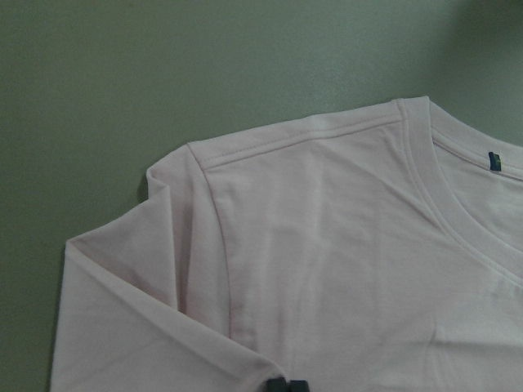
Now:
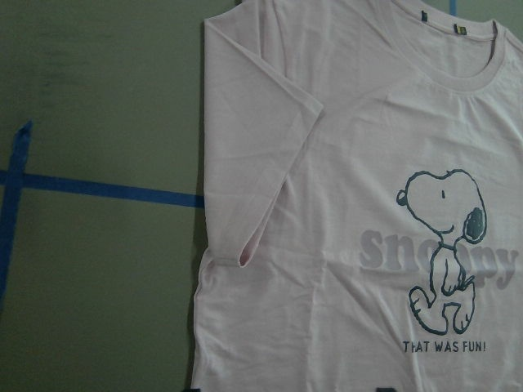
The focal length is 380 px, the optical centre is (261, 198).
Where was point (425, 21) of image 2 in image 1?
[497, 170]
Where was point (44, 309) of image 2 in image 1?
out of view
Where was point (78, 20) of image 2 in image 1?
out of view
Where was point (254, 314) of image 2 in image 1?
out of view
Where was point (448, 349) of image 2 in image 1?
out of view
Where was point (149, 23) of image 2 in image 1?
out of view
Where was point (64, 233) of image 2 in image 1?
out of view
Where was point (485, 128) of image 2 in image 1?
out of view
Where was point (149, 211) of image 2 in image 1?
out of view
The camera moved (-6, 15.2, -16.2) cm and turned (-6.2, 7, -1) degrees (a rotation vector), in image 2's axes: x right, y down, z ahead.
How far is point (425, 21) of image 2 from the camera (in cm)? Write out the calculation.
Same point in image 1: (497, 170)
Lens distortion: small
With the camera's turn undone = (497, 170) rotated by (6.2, -7, 1) degrees = (440, 135)
Disparity in y = 135 − 21 = 114 px
Pixels from centre = 135 − 198 = -63 px
Depth = (focal length × move down − pixels from centre × move ahead) ÷ disparity = (380 × 15.2 − (-63) × (-16.2)) ÷ 114 = (5776 − 1020.6) ÷ 114 = 4755.4 ÷ 114 = 41.7 cm
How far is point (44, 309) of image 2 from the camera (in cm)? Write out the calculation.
Same point in image 1: out of view, so can't triangulate
Depth by eye ≈ 25.5 cm
